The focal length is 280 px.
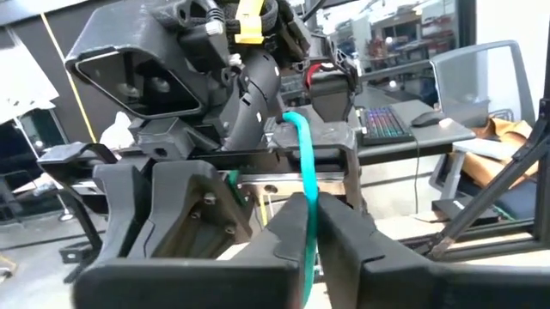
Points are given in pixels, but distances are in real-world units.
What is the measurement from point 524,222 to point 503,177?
0.17m

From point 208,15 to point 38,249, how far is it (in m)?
3.86

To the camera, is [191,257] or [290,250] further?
[191,257]

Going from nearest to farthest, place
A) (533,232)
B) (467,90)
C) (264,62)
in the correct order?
(264,62) → (533,232) → (467,90)

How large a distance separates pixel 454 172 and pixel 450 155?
0.262ft

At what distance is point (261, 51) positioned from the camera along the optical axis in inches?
8.70

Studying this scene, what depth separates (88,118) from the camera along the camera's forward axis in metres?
3.12

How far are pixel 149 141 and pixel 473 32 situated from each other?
3820 millimetres

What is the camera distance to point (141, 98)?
0.13 m

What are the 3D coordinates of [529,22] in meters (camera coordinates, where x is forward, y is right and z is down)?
(2.381, 2.177, -1.163)

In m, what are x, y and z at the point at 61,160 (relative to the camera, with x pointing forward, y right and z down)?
(0.155, -0.122, 0.002)

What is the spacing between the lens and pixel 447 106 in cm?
129.7

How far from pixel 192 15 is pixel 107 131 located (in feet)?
10.94

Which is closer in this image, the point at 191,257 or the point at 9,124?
the point at 191,257

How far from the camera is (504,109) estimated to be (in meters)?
1.38

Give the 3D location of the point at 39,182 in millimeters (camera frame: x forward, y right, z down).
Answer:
(2013, -1747, 184)

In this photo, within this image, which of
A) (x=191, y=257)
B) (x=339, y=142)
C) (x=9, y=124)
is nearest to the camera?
(x=339, y=142)

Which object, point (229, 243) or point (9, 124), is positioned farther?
point (9, 124)

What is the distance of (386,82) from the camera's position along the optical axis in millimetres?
3600

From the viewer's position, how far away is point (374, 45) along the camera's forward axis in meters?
3.50

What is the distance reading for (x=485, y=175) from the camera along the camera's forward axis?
1128mm

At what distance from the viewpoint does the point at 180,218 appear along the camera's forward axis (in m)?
0.12

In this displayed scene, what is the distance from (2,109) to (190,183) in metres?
4.17
